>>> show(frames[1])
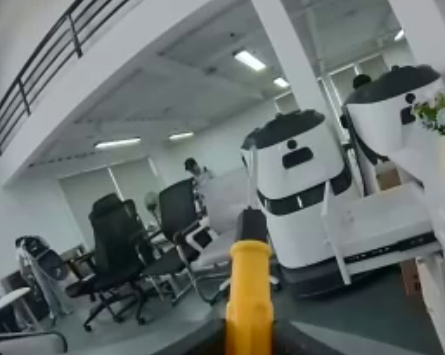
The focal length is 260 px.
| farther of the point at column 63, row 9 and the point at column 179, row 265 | The point at column 63, row 9 |
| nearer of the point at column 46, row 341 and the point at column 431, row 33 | The point at column 46, row 341 |
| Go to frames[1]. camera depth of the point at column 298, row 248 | 1.39 m |
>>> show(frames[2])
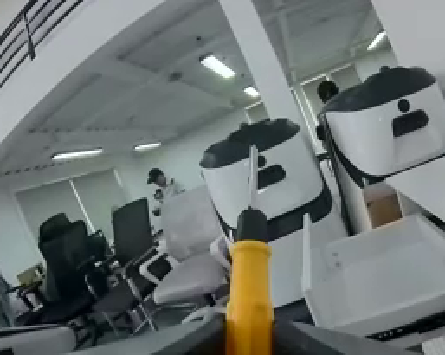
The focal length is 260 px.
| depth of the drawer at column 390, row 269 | 0.56 m |
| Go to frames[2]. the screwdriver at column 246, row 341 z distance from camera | 0.10 m |
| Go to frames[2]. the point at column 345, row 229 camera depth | 1.20 m |
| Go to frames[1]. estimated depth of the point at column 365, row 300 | 1.15 m |
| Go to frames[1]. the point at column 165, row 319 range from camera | 2.00 m |
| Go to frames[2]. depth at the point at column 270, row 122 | 1.16 m |
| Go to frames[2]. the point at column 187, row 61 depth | 3.62 m |
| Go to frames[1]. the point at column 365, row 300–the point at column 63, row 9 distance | 4.63 m |
